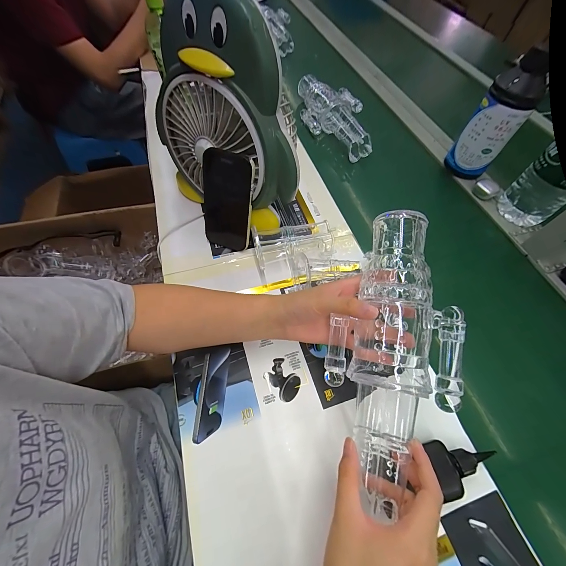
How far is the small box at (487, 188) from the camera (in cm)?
56.0
